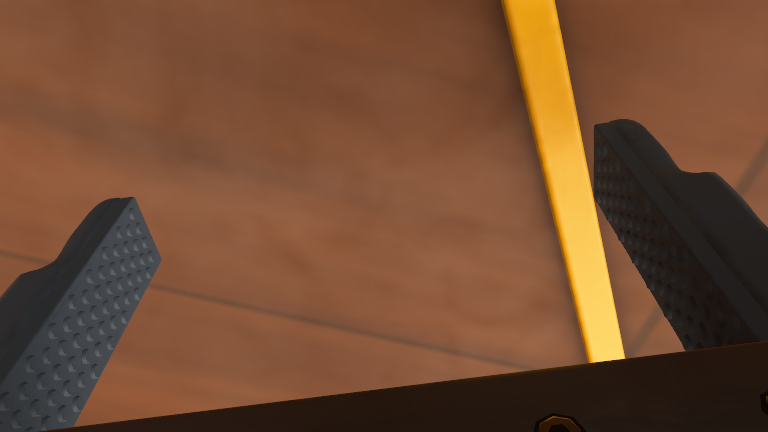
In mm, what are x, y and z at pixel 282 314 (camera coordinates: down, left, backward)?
(33, 34, -209)

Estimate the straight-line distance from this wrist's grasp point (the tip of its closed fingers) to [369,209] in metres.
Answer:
0.036

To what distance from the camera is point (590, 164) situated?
7.14 inches

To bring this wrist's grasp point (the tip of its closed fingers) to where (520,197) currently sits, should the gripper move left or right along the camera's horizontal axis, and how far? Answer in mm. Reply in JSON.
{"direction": "right", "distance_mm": 46}

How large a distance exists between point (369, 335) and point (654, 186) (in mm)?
123

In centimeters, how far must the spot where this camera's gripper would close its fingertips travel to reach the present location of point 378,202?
3.5

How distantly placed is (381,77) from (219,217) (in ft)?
0.218

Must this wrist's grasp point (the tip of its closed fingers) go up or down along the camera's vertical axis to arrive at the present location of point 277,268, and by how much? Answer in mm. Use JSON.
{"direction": "down", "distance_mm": 22}

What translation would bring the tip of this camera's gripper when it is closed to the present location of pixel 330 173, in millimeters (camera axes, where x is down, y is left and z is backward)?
(-8, 11, -30)

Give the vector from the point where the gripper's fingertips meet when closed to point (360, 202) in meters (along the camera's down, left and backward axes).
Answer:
(0.001, 0.002, -0.035)

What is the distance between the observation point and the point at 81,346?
0.120 m

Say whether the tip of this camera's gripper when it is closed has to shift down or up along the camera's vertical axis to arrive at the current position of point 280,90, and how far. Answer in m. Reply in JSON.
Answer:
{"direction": "up", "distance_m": 0.029}

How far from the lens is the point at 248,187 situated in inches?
7.26

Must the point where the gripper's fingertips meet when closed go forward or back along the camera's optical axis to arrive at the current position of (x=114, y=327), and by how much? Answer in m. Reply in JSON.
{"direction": "back", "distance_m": 0.019}

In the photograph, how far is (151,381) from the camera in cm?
22.5

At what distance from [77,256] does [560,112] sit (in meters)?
0.122

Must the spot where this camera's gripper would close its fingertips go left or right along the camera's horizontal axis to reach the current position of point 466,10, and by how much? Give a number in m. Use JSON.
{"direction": "right", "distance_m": 0.026}

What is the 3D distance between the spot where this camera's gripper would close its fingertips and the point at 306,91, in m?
0.037

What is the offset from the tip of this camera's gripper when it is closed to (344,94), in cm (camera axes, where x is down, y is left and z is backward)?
(-2.8, 0.6, -1.7)

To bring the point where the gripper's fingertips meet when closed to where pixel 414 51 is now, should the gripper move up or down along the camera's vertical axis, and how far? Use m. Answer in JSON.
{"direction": "up", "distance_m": 0.039}
